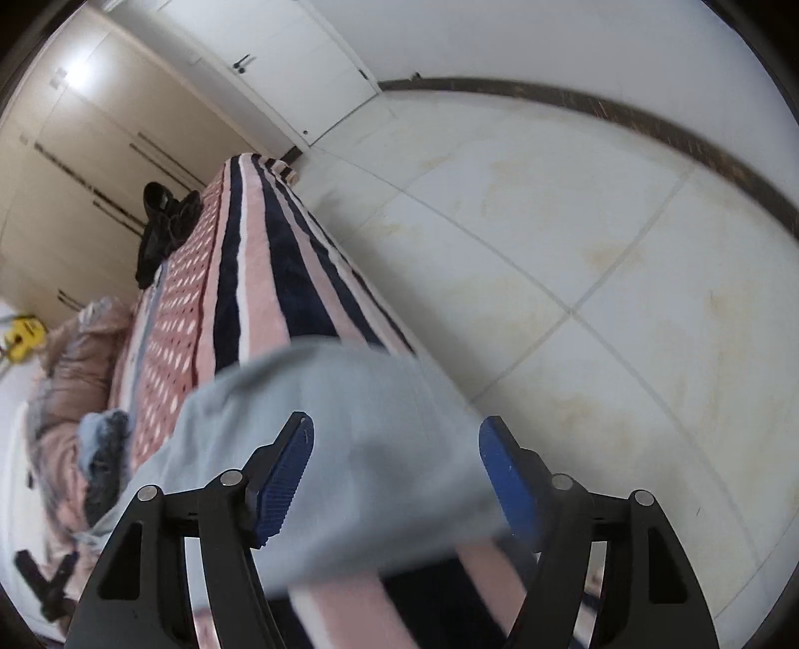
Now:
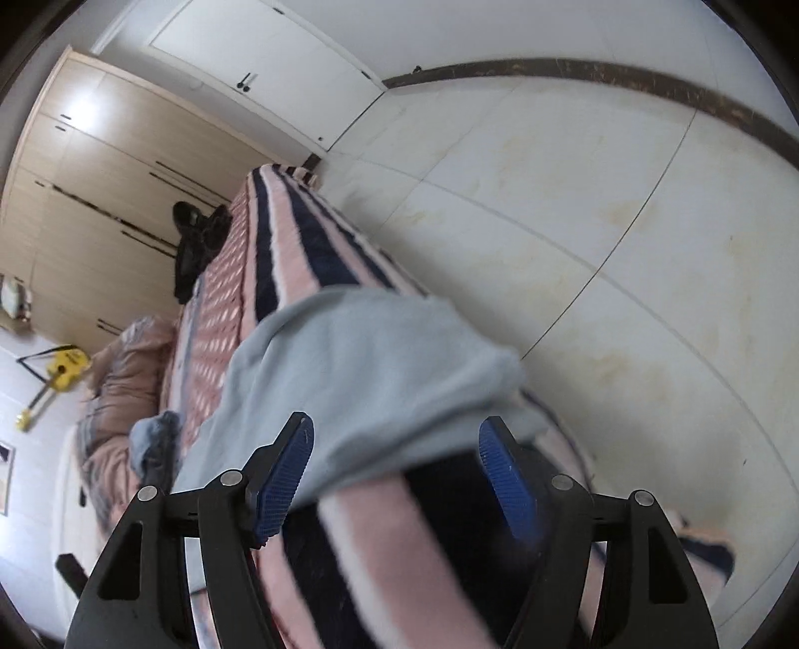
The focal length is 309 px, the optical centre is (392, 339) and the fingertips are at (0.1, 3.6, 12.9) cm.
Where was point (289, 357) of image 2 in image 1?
[253, 422]
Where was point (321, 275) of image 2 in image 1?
[291, 314]
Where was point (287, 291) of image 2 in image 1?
[251, 324]
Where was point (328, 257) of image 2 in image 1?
[301, 288]
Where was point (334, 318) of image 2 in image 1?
[305, 378]
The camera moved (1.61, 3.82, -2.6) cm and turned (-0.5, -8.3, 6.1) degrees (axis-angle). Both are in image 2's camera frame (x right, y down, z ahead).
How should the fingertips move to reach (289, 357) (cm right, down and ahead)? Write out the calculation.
In image 1: (253, 422)
Lens distortion: too large to triangulate
Depth by eye ≈ 18.5 cm
Right of the camera ≈ -6.4 cm
Down from the camera ≈ 1.1 cm
From the fingertips = (right, down, depth) - fingertips = (-6.4, 1.1, 18.5) - (0.1, 3.6, 12.9) = (-6.5, -2.5, 5.6) cm
Would closing now pinch that exact spot? no
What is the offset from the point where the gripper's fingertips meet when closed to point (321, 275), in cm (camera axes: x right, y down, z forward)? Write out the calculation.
In image 1: (291, 314)
Lens distortion: small
Corrected for the turn = (291, 314) rotated by (0.5, 8.3, -6.1) degrees = (336, 320)
Shift in y = 320 - 275 = 45 px
Pixels from centre = 320 - 339 = -19 px
Depth = (focal length · move down - pixels from centre · move ahead) / shift = (309 · 3.82 - (-19) · (-2.6)) / 45 = (1180.38 - 49.4) / 45 = 1130.98 / 45 = 25.1 cm
Right of the camera ≈ -6.0 cm
Down from the camera ≈ -5.4 cm
From the fingertips = (right, down, depth) - fingertips = (-6.0, -5.4, 25.1) - (0.1, 3.6, 12.9) = (-6.1, -9.0, 12.2) cm
Would closing now pinch that exact spot? no
